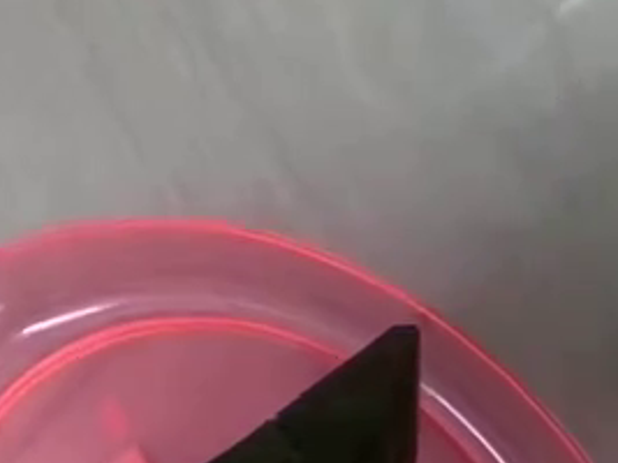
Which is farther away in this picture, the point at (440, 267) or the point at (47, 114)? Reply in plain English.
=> Seen from the camera, of the point at (440, 267) and the point at (47, 114) the further one is the point at (47, 114).
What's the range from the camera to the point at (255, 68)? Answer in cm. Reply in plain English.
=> From where the picture was taken, the point at (255, 68) is about 12.1cm away.
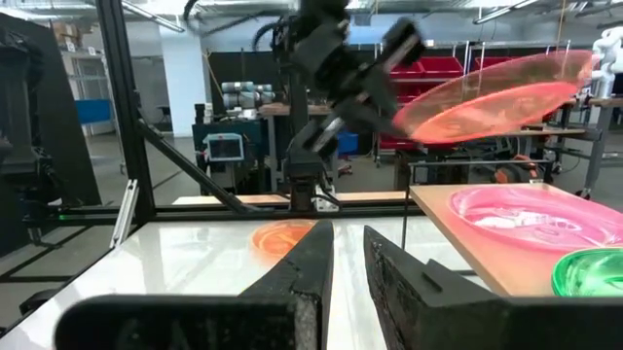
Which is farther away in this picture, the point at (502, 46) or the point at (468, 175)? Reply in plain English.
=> Seen from the camera, of the point at (502, 46) and the point at (468, 175) the further one is the point at (502, 46).
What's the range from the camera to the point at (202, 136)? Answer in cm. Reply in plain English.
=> From where the picture was taken, the point at (202, 136) is about 259.9cm away.
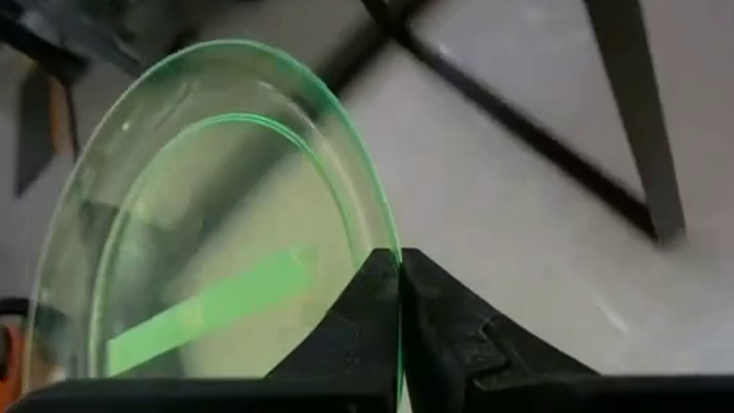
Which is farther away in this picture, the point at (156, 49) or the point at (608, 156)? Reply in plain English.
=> Seen from the camera, of the point at (156, 49) and the point at (608, 156) the further one is the point at (156, 49).
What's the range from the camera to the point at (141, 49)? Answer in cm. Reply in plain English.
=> From where the picture was taken, the point at (141, 49) is about 247.3cm away.
